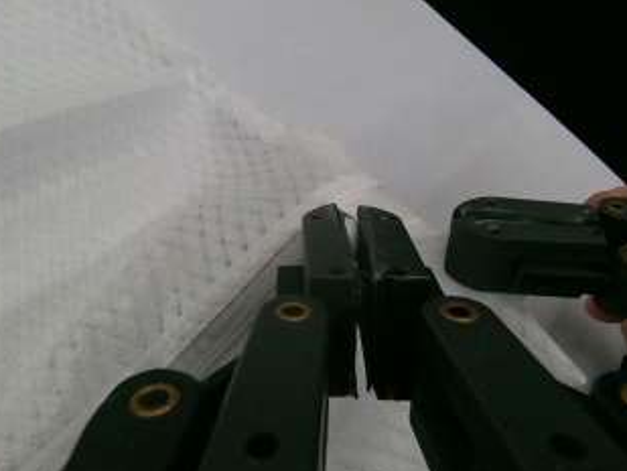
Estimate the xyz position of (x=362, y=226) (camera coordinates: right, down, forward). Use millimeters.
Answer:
(11, -2, 104)

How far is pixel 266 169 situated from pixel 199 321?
0.07m

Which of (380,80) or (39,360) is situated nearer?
(39,360)

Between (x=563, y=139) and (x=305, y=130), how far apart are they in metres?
0.19

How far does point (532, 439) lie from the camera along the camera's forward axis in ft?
0.16

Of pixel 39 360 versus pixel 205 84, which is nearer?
pixel 39 360

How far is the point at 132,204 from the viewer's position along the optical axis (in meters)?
0.15

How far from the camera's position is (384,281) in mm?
80

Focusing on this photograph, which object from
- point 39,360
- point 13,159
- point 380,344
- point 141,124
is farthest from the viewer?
point 141,124

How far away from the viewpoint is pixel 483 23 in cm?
36.2

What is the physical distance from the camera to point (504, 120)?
0.27 meters

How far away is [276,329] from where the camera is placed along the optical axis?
7.1 centimetres

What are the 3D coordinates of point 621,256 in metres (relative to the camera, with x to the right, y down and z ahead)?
(0.082, 0.006, 0.117)

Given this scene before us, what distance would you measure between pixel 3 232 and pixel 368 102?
0.17 metres

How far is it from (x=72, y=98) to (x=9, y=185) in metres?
0.04

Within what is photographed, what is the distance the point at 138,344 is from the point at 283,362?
0.06 m

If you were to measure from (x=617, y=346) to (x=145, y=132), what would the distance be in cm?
24.1

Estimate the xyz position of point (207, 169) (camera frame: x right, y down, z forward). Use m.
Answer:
(-0.041, -0.026, 0.172)

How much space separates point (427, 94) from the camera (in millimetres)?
257

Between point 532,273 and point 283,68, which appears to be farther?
point 283,68

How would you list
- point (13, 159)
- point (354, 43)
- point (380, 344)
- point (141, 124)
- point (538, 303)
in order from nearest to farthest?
point (380, 344) → point (13, 159) → point (141, 124) → point (538, 303) → point (354, 43)

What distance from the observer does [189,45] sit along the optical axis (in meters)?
0.20

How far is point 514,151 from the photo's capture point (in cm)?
26.3
